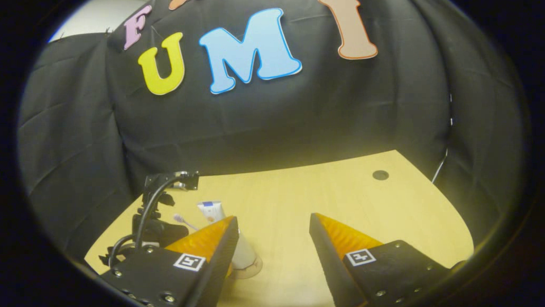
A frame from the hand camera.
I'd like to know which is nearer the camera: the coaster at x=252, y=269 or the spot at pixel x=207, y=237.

spot at pixel x=207, y=237

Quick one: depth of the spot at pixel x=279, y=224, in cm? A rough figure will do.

40

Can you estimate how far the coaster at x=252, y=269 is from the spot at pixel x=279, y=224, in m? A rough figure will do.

0.16

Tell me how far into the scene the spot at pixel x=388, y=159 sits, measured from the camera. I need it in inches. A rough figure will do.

20

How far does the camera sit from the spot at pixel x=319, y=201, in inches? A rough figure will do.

17

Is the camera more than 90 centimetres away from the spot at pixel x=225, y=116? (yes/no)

no

